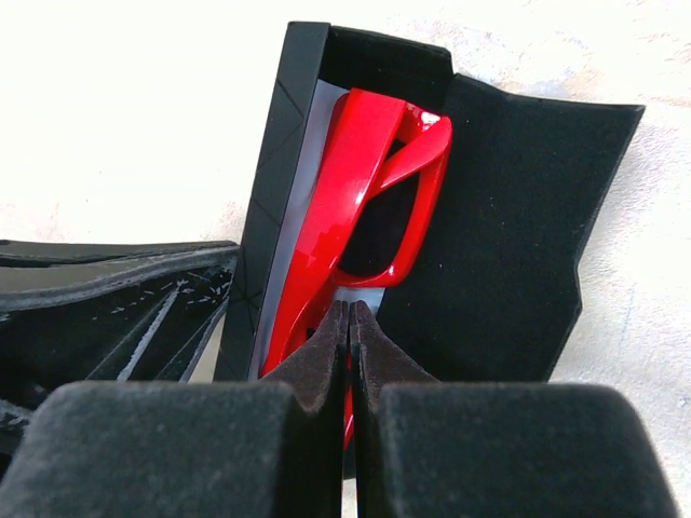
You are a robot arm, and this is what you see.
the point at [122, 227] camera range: 19 centimeters
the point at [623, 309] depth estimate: 14 centimeters
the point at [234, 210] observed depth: 17 centimeters
